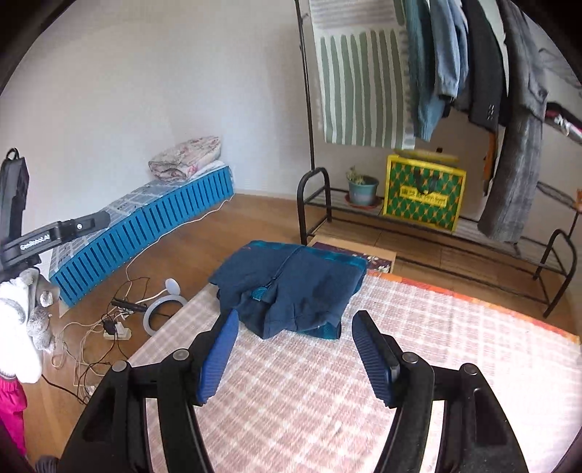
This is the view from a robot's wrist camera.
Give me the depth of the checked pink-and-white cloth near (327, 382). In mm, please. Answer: around 321 millimeters
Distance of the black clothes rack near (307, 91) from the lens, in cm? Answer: around 84.2 centimeters
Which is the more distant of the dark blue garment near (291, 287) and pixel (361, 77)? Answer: pixel (361, 77)
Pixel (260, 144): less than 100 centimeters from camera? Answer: no
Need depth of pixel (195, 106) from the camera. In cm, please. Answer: around 163.3 centimeters
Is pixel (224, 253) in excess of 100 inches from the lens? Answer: no
